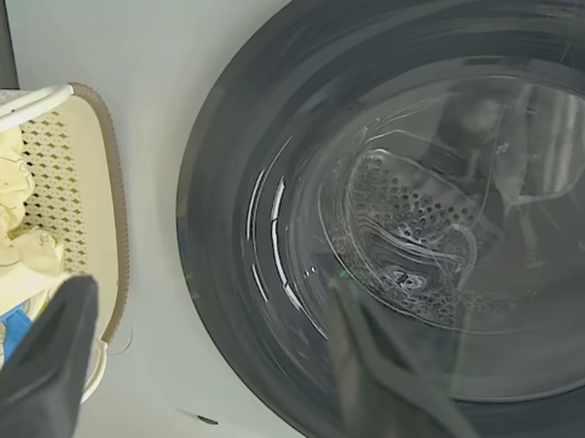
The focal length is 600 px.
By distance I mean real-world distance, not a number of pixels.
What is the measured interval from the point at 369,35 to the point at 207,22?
124mm

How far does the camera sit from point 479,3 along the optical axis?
398 mm

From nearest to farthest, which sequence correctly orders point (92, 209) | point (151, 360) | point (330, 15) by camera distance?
point (330, 15)
point (92, 209)
point (151, 360)

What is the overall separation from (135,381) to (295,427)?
0.657 feet

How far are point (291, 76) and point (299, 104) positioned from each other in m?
0.033

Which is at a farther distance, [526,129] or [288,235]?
[288,235]

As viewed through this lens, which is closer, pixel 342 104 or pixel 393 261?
pixel 342 104

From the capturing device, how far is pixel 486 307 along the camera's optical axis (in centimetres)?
54.9

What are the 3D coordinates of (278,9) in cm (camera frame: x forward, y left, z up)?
(43.7, 1.1, 15.5)

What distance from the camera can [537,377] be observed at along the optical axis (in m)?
0.529

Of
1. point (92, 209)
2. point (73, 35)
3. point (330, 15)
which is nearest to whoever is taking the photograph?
point (330, 15)

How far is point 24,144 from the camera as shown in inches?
20.73

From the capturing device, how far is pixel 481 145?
0.500 metres

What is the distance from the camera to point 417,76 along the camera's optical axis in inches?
17.89

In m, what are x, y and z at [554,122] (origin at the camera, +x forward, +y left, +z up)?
(0.453, -0.185, 0.070)

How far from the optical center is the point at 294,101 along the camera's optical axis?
0.479 meters

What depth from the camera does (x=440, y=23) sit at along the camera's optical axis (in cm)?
41.3

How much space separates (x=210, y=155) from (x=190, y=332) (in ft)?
0.720

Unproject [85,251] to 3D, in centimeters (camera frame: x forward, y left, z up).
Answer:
(58.7, 21.1, -3.4)

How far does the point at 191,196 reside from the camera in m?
0.501

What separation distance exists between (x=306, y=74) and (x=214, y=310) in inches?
9.32

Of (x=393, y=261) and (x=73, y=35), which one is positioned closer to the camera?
(x=73, y=35)

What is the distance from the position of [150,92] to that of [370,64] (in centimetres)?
18.2
